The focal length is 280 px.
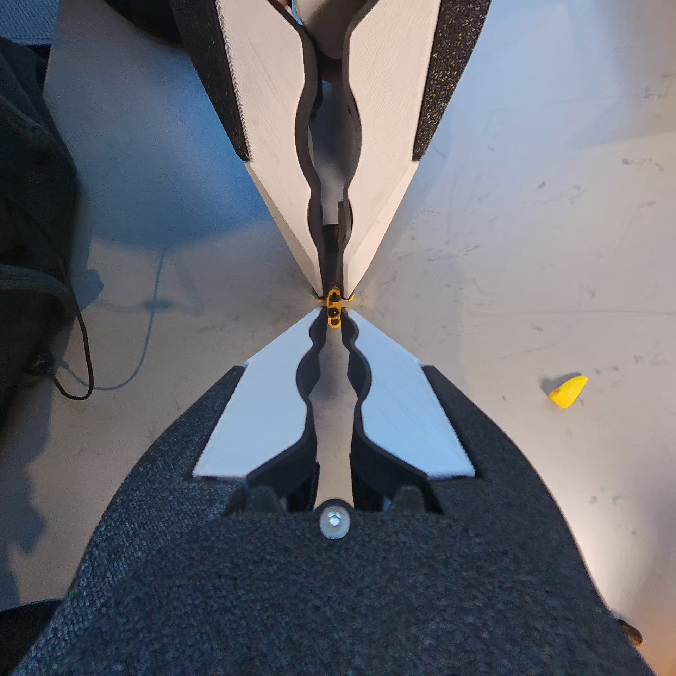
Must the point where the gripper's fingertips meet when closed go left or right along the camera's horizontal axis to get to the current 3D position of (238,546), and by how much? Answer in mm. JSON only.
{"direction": "left", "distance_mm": 17}

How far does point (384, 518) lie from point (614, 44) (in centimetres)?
29.1

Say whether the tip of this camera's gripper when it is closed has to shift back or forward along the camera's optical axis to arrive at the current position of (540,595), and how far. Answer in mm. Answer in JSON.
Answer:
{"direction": "back", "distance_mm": 110}

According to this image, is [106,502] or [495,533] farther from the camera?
[106,502]

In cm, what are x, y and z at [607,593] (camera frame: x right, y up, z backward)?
(14.8, -14.0, -15.6)

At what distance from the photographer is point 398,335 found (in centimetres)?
16.8

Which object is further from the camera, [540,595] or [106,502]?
[106,502]

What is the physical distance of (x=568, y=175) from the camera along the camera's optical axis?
0.169 m

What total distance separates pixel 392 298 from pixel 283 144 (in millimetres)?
96

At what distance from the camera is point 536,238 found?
0.168 m

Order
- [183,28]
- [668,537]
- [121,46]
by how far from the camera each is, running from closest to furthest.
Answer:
[183,28]
[668,537]
[121,46]

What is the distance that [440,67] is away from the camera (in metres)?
0.086

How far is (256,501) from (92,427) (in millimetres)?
172

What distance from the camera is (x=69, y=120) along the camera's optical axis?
0.590 feet

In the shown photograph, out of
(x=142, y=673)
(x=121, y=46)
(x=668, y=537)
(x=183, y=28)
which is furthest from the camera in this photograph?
(x=121, y=46)

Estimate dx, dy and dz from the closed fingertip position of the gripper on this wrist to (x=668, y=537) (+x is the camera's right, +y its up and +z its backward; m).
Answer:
(0.182, -0.125, -0.004)

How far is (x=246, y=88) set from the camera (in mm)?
93

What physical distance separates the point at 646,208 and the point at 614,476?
156 mm

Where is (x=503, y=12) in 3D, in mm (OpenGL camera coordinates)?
(102, 202, -176)

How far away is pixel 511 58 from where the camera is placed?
0.571ft

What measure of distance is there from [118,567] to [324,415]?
0.121 m

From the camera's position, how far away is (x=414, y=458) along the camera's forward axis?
6.6 cm

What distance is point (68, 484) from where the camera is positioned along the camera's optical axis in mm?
168

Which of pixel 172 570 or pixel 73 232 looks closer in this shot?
pixel 172 570

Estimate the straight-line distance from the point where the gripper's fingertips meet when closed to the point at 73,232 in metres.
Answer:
0.174

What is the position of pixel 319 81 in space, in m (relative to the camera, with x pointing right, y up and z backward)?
(-0.009, 0.134, -0.148)

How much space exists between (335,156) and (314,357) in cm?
13.8
